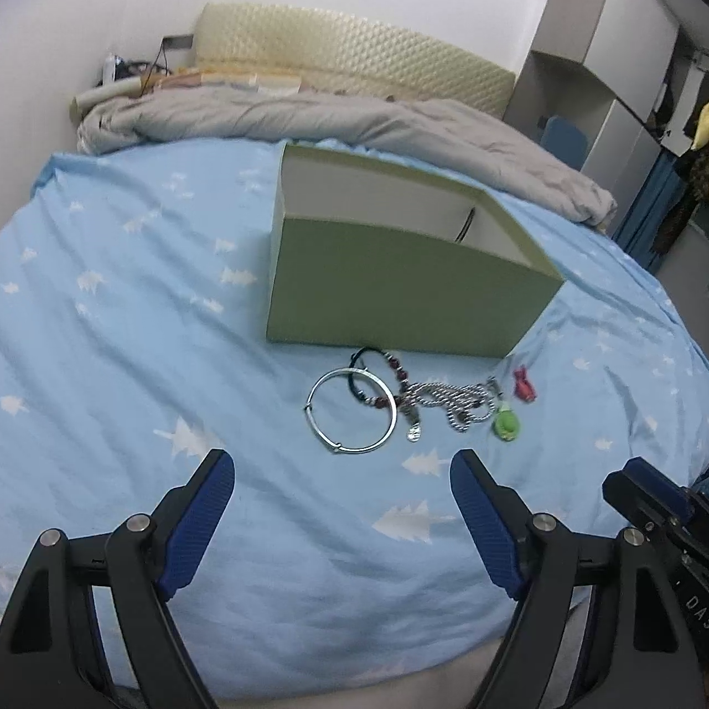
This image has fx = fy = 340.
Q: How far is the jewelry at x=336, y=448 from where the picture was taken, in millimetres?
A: Approximately 222 mm.
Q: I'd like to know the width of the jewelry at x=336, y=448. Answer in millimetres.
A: Approximately 68 mm.
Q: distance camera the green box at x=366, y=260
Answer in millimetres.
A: Approximately 221 mm.
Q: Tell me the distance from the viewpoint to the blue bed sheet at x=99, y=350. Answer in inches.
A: Approximately 8.6 in.
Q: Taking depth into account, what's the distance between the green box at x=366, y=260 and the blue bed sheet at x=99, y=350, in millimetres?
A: Approximately 214 mm.
